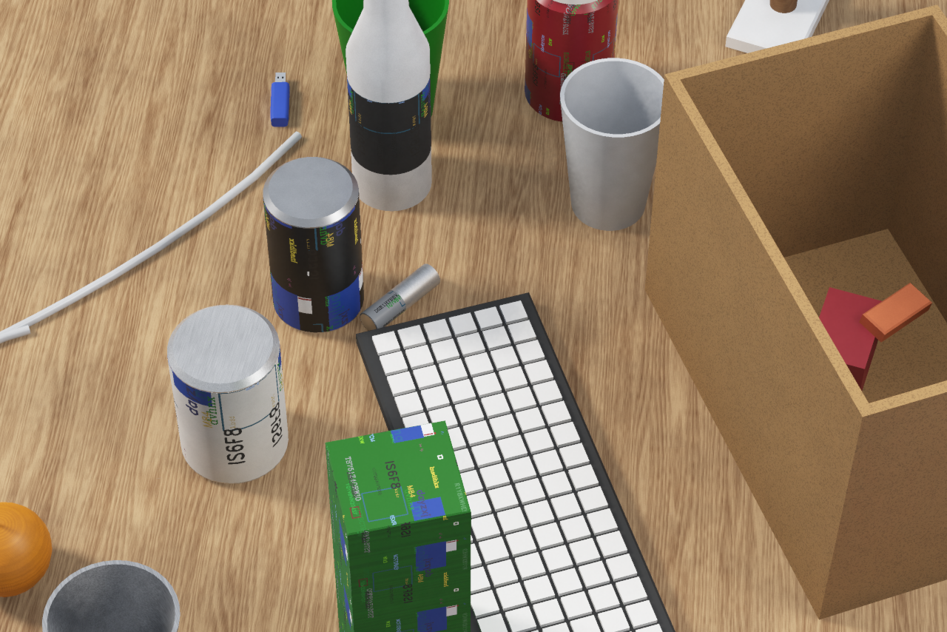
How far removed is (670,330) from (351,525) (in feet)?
1.393

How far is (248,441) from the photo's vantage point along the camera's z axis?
62.56 inches

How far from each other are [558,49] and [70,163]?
1.254 feet

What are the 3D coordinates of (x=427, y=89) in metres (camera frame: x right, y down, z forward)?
(-0.033, -0.163, 1.714)

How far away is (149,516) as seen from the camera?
160.9cm

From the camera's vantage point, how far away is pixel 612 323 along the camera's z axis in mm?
1718

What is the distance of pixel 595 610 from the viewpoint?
1546 mm

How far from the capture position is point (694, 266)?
5.295 feet

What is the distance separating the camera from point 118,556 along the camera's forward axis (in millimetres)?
1589

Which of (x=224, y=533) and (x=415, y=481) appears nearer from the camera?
(x=415, y=481)

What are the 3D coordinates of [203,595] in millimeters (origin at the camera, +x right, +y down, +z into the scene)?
(-178, 184, 1569)

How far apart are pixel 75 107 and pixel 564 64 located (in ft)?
1.262

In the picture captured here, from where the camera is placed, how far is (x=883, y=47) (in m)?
1.614

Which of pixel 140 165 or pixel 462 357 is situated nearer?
pixel 462 357

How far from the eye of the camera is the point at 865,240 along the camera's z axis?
69.52 inches

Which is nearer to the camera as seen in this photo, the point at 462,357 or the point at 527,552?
the point at 527,552

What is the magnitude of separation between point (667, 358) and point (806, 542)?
20.8cm
